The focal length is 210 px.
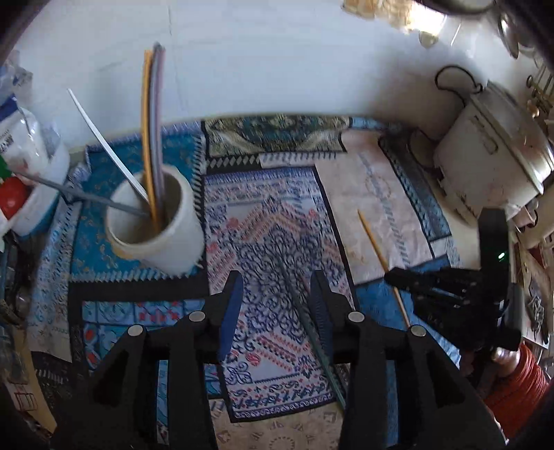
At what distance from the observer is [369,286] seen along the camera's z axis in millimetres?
248

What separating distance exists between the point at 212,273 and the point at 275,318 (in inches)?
3.49

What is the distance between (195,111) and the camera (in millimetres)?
286

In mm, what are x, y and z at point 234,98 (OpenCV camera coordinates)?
(-65, -189, 282)

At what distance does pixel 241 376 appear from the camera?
183 mm

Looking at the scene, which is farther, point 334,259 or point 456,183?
point 456,183

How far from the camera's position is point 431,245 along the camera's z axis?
29.0cm

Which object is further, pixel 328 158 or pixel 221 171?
pixel 328 158

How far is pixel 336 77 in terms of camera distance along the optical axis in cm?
26.6

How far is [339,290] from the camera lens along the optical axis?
242mm

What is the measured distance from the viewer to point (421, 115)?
334mm

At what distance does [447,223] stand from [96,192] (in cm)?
63.9

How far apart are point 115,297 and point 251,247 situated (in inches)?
7.54

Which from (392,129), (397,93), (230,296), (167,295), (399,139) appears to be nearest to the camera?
(230,296)

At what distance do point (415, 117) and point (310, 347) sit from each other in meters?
0.463

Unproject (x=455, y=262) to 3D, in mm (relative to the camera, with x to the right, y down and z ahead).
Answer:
(325, 72, 281)

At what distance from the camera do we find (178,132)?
0.280 meters

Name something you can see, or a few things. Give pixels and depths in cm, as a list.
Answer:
- dark green chopstick (304,325): 21.9 cm
